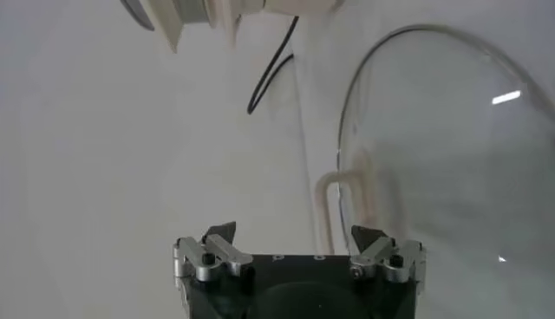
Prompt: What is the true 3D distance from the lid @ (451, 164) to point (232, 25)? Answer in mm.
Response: 218 millimeters

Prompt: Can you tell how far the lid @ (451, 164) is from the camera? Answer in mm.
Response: 178 millimeters

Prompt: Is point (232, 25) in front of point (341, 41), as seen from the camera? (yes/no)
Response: yes

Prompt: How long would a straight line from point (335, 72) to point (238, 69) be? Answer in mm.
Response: 267 millimeters

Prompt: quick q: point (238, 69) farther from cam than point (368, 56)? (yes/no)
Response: yes

